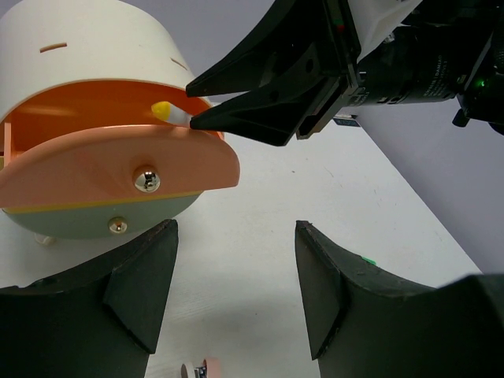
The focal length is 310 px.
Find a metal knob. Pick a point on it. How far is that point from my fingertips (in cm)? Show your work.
Where the fingertips would meet: pixel (234, 227), depth ≈ 14.9 cm
Metal knob: pixel (147, 181), depth ≈ 25.0 cm
Forward = object depth - fingertip depth = 25.0 - 14.9 = 10.1 cm
Right of the fingertips ≈ -7.4 cm
Down from the fingertips ≈ -2.5 cm
Distance = √(forward² + right² + down²) = √(10.1² + (-7.4)² + (-2.5)²) = 12.8 cm
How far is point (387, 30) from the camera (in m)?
0.166
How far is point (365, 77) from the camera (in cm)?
20.7
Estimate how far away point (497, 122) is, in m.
0.211
